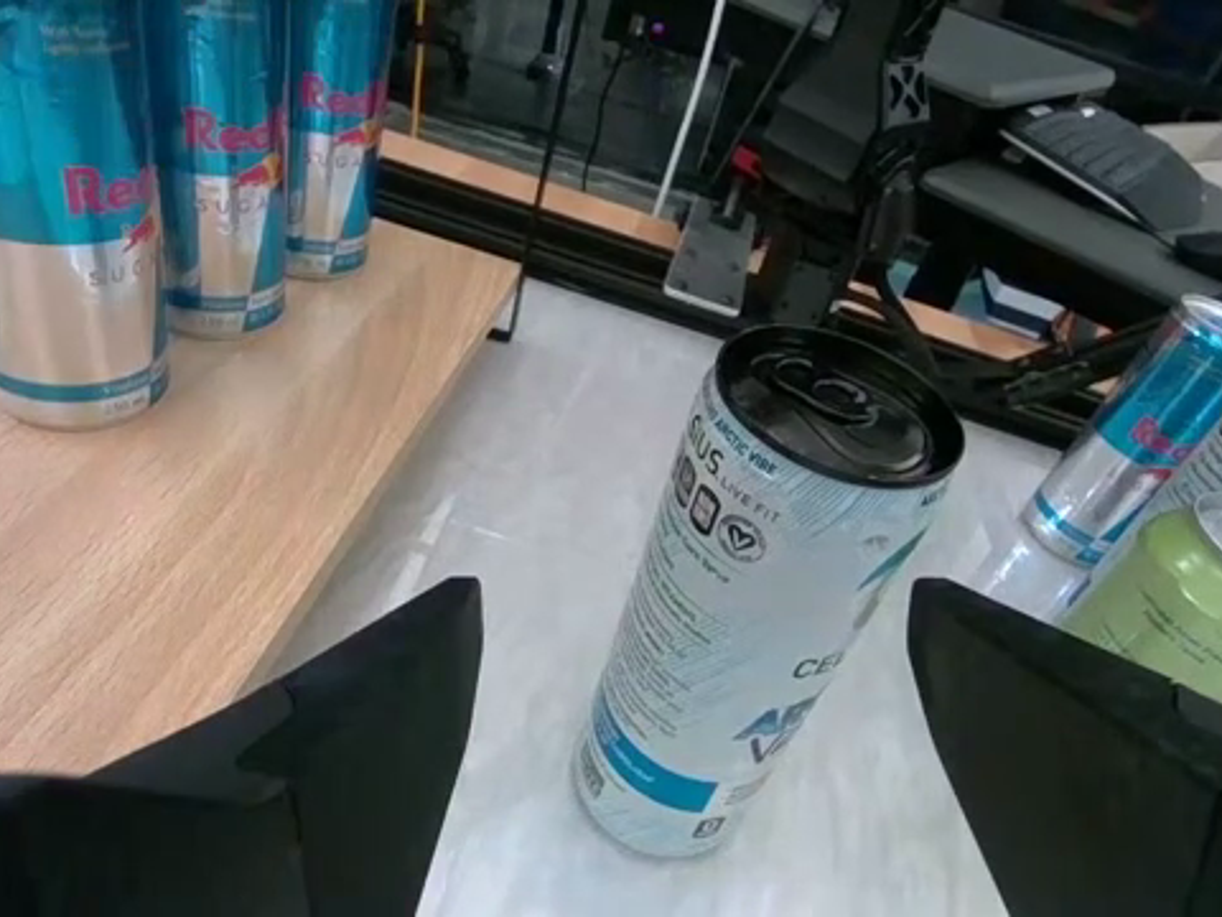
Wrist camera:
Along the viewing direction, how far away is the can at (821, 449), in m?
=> 0.157m
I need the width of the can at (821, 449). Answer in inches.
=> 2.0in
